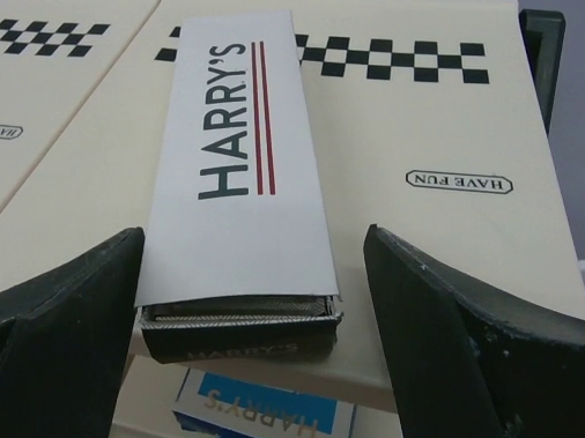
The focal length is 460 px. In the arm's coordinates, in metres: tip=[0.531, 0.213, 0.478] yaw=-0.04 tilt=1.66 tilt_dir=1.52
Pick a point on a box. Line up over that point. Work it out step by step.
Box: at (237, 282)
Going straight down, the gripper lands at: (253, 237)
Error right in the picture ≈ -0.003 m
Error up in the picture ≈ -0.024 m
Picture right, in the arm's axes = (cos(yaw), sin(yaw)) = (cos(-0.04), sin(-0.04)) = (0.999, -0.040)
Picture up, in the arm's axes = (-sin(yaw), cos(yaw)) = (0.040, 0.999)
Move = error right × picture right + error up × picture up = -0.003 × (0.999, -0.040) + (-0.024) × (0.040, 0.999) = (-0.004, -0.024) m
New position = tip + move = (0.531, 0.213) + (-0.004, -0.024) = (0.527, 0.189) m
Length of the move = √((-0.004)² + (-0.024)²) = 0.024 m
Lined up before moving (within 0.02 m)? 0.024 ≥ 0.02, so no
